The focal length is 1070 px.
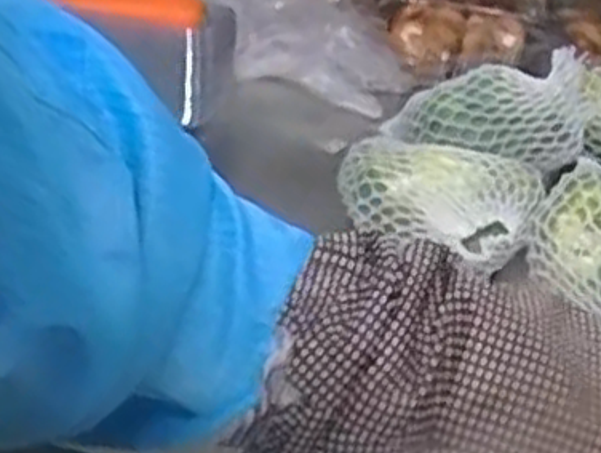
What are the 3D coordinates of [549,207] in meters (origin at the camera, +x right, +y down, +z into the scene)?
(0.174, -0.013, 0.738)

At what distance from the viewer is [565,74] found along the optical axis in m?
0.784

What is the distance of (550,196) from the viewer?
2.446ft

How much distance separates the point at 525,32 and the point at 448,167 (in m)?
0.306

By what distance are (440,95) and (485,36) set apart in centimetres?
21.5

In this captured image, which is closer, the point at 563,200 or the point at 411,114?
the point at 563,200

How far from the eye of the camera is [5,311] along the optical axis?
1.032 ft

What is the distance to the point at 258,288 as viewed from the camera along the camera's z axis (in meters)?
0.419

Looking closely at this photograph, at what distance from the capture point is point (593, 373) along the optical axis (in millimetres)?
426

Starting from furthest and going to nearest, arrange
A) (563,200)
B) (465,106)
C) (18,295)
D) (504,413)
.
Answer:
(465,106), (563,200), (504,413), (18,295)

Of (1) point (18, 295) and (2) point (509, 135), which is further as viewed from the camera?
(2) point (509, 135)

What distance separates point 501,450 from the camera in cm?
41.2

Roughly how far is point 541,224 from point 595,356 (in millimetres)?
307

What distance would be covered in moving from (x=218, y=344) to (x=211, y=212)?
0.170 feet

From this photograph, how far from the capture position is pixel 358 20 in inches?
39.88

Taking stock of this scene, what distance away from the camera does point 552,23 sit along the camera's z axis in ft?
3.373

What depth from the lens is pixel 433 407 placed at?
0.417 meters

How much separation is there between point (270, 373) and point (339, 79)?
1.914 ft

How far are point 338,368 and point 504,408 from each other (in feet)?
0.222

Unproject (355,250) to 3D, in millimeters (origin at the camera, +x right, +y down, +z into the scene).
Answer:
(23, 10, 440)

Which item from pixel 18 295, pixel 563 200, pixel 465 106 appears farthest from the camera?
pixel 465 106

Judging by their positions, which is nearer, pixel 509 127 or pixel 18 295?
pixel 18 295

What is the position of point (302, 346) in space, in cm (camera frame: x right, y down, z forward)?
(0.1, 4.6, 41.6)
